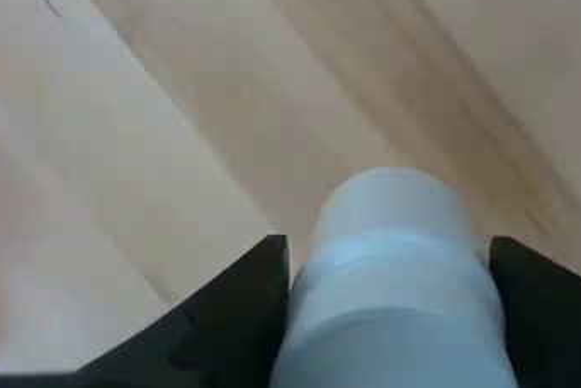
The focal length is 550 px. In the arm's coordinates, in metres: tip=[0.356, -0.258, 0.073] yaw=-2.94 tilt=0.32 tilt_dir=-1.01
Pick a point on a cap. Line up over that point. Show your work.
Cap: pixel (389, 363)
Spot straight below the gripper: (390, 261)
Offset right in the picture ~ 0.001 m
Offset up in the picture ~ -0.007 m
Picture right, in the arm's axes = (cos(yaw), sin(yaw)) = (cos(-2.94), sin(-2.94)) = (-0.980, -0.200)
Picture up, in the arm's axes = (-sin(yaw), cos(yaw)) = (0.200, -0.980)
Move = offset right * picture right + offset up * picture up = 0.001 * (-0.980, -0.200) + (-0.007) * (0.200, -0.980) = (-0.002, 0.007) m
Target = tip + move = (0.356, -0.258) + (-0.002, 0.007) = (0.354, -0.251) m
Length of the move = sqrt((-0.002)**2 + 0.007**2) = 0.007 m
Lined up already (within 0.02 m)? 0.007 < 0.02, so yes
